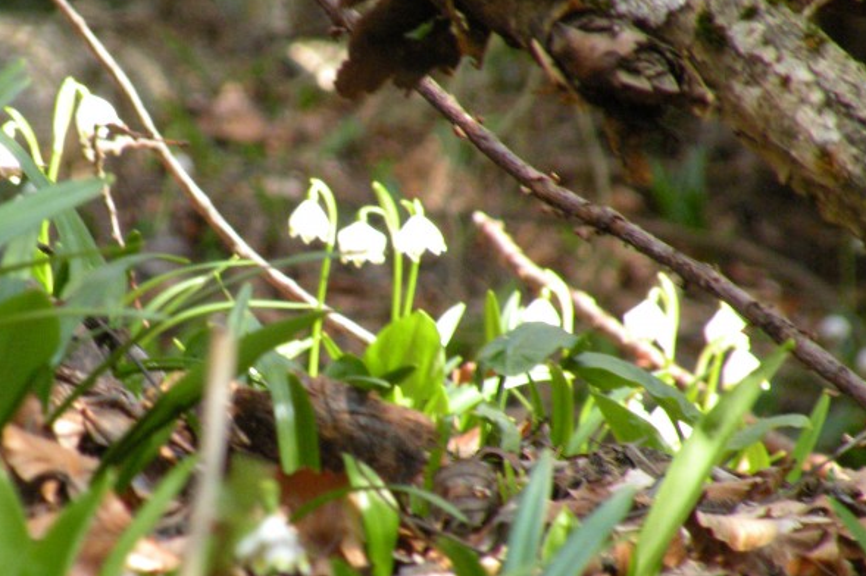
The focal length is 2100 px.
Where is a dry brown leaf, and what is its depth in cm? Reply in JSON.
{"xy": [747, 529], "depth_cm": 66.9}
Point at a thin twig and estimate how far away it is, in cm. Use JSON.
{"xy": [169, 155], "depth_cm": 85.7}
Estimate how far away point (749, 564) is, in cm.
66.1
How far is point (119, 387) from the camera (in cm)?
70.6
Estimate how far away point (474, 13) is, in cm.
68.8
